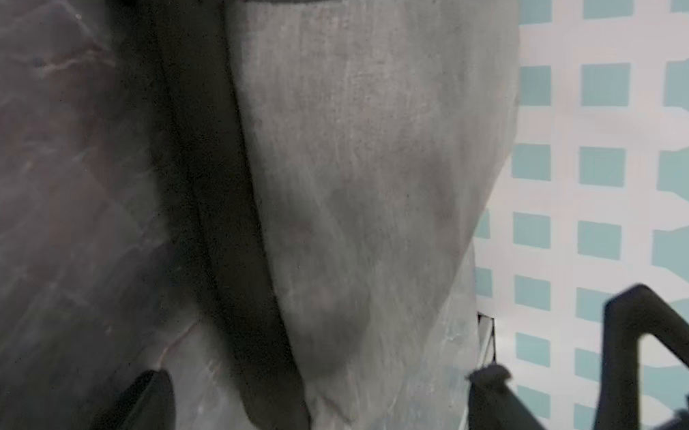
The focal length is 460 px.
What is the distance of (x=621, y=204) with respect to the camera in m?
0.37

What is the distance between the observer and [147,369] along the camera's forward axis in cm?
9.6

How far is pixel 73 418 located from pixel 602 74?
0.37 metres

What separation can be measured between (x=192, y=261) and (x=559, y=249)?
369mm

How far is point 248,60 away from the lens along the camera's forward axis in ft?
0.27

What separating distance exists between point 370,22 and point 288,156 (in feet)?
0.13

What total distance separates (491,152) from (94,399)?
189 mm

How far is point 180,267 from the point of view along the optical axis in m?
0.11

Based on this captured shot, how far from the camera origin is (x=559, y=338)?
447 millimetres

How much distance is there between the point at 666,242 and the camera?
0.37 meters

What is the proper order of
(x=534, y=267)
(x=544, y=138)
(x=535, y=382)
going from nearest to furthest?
(x=544, y=138), (x=534, y=267), (x=535, y=382)

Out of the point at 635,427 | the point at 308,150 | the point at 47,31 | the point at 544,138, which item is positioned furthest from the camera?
the point at 544,138

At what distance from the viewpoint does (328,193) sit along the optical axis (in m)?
0.10

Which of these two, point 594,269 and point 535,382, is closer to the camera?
point 594,269

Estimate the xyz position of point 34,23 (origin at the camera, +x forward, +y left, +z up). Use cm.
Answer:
(6.9, 5.2, 3.0)

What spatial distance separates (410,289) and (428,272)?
1.4cm

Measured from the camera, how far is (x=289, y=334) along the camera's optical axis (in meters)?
0.10

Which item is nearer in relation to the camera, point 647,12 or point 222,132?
point 222,132

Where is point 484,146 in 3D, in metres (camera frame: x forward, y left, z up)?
(0.207, -0.062, 0.030)

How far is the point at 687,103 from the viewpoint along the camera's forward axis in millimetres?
320

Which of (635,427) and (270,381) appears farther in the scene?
(635,427)

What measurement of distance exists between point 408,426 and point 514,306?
0.724 ft

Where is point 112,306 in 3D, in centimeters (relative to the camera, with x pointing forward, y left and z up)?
(9.1, 4.6, -1.6)
